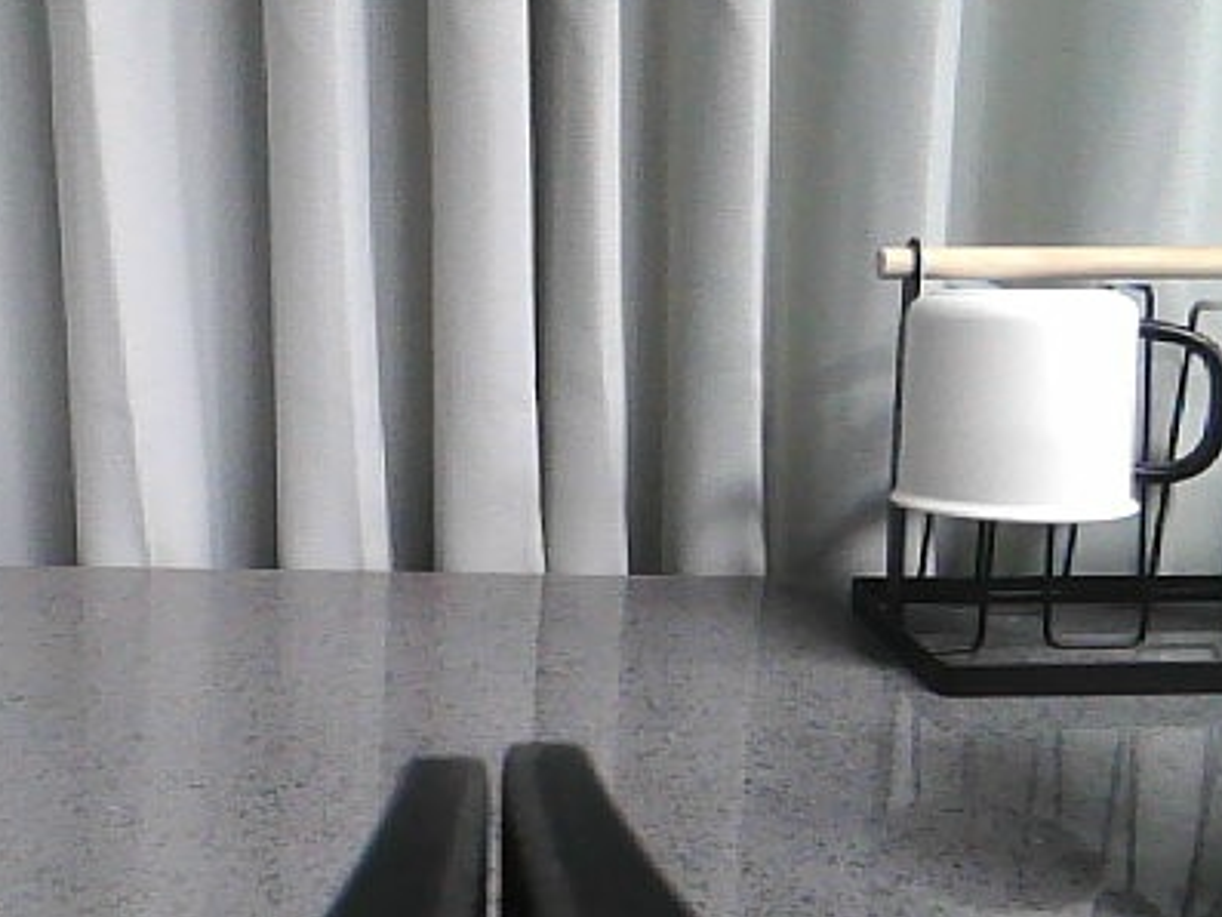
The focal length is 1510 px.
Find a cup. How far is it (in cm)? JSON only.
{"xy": [1023, 380], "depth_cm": 57.9}
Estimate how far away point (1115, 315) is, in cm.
58.1
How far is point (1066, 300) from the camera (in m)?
0.58
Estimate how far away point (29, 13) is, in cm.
77.3
